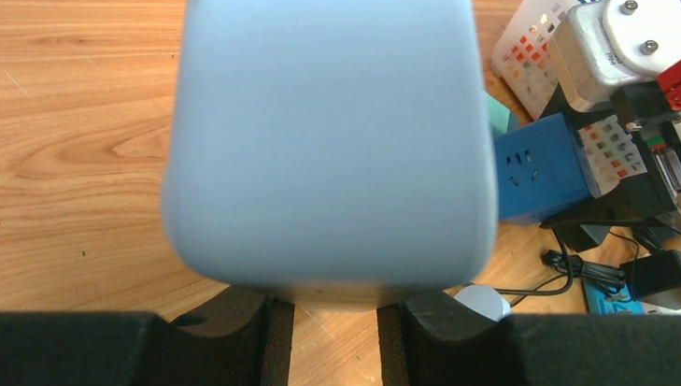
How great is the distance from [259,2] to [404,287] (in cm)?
4.8

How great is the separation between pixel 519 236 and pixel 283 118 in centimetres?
31.3

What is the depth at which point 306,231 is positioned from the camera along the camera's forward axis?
5.5 cm

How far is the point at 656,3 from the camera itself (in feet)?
0.532

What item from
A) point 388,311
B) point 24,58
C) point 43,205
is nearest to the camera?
point 388,311

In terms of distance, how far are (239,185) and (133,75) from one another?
0.657ft

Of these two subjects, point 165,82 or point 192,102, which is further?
point 165,82

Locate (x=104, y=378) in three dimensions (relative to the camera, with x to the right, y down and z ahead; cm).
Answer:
(-2.1, 1.6, 3.5)

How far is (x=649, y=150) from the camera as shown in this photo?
0.652ft

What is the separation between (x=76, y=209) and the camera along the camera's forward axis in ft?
0.570

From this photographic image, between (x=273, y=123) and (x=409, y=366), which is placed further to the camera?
(x=409, y=366)

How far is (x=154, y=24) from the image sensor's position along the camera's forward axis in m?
0.241

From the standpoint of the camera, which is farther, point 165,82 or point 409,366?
point 165,82

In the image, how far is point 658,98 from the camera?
0.534 feet

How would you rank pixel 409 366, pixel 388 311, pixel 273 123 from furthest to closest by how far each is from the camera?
1. pixel 388 311
2. pixel 409 366
3. pixel 273 123

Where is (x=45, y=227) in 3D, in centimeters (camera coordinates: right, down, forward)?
(-12.2, 1.4, 16.5)

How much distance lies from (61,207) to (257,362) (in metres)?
0.142

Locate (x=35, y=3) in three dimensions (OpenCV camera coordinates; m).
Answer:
(-0.159, -0.099, 0.208)

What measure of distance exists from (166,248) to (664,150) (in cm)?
24.5

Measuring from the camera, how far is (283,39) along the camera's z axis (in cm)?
5.8

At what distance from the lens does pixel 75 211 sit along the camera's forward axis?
173 millimetres

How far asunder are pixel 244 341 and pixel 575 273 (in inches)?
12.74

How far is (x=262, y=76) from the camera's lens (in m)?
0.057
